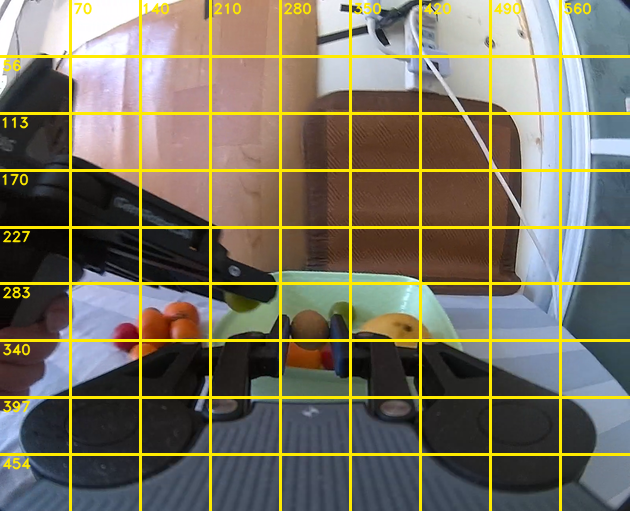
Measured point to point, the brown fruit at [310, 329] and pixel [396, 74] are 44 centimeters apart.
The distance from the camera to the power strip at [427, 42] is 34 centimeters.
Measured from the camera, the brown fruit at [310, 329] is 13 centimeters away.
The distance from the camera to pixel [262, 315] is 27 centimeters.
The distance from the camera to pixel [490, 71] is 36 centimeters.
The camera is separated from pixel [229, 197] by 47 centimeters.
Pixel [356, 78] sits 41 centimeters from the camera.
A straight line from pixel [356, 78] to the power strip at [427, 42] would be 13 centimeters long.
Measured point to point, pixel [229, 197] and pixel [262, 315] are 26 centimeters apart.
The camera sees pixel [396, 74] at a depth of 39 centimeters.
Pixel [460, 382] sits 6 centimeters from the camera.
